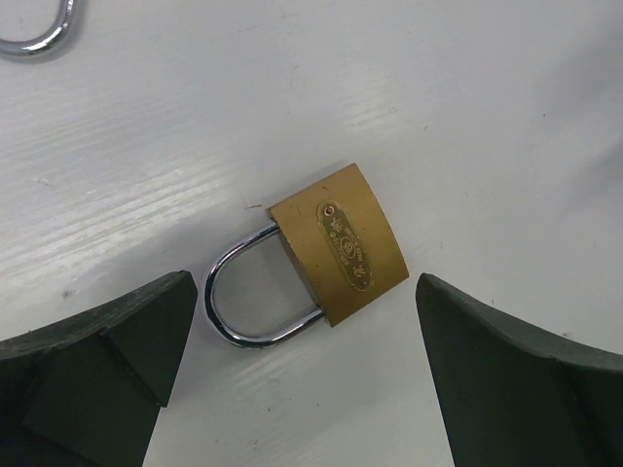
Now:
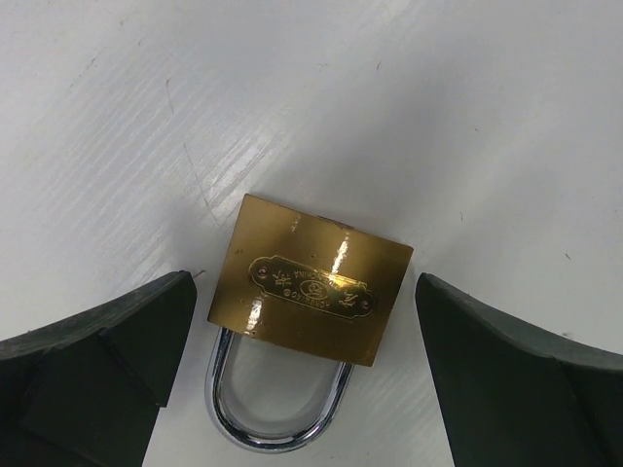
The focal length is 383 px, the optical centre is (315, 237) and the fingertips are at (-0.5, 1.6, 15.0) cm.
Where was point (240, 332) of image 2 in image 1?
[284, 234]
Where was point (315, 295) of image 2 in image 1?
[345, 251]
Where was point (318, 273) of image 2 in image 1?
[357, 240]
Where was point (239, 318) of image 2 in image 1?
[291, 224]
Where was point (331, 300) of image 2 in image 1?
[350, 262]
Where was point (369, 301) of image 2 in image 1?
[367, 283]
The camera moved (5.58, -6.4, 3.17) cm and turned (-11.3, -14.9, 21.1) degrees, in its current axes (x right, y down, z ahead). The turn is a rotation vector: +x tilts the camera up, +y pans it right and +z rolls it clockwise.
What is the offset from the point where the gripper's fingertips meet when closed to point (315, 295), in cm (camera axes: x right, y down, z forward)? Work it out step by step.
Same point in image 1: (345, 251)
Lens distortion: small
Without the rotation = (345, 251) rotated by (11.3, 14.9, -21.1) degrees = (438, 143)
Parallax in y = 143 − 295 = -152 px
Pixels from centre = 143 − 237 = -94 px
Depth = (focal length × move down − pixels from centre × move ahead) / parallax = (383 × (-6.4) − (-94) × 3.17) / (-152) = (-2451.2 − (-297.98)) / (-152) = -2153.22 / (-152) = 14.2 cm
Right of the camera = (x − centre x) × depth / focal length = (315 − 315) × 14.2 / 383 = 0.0 cm
Down from the camera = (y − centre y) × depth / focal length = (295 − 237) × 14.2 / 383 = 2.2 cm
From the fingertips = (right, down, depth) − fingertips = (0.0, 2.2, 14.2) − (-0.5, 1.6, 15.0) = (0.5, 0.6, -0.8) cm
Would the fingertips close on that exact spot? yes
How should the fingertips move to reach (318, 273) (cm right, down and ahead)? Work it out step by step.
Same point in image 1: (357, 240)
Lens distortion: small
Without the rotation = (357, 240) rotated by (11.3, 14.9, -21.1) degrees = (447, 126)
Parallax in y = 126 − 273 = -147 px
Pixels from centre = 126 − 237 = -111 px
Depth = (focal length × move down − pixels from centre × move ahead) / parallax = (383 × (-6.4) − (-111) × 3.17) / (-147) = (-2451.2 − (-351.87)) / (-147) = -2099.33 / (-147) = 14.3 cm
Right of the camera = (x − centre x) × depth / focal length = (318 − 315) × 14.3 / 383 = 0.1 cm
Down from the camera = (y − centre y) × depth / focal length = (273 − 237) × 14.3 / 383 = 1.3 cm
From the fingertips = (right, down, depth) − fingertips = (0.1, 1.3, 14.3) − (-0.5, 1.6, 15.0) = (0.6, -0.3, -0.7) cm
Would the fingertips close on that exact spot? yes
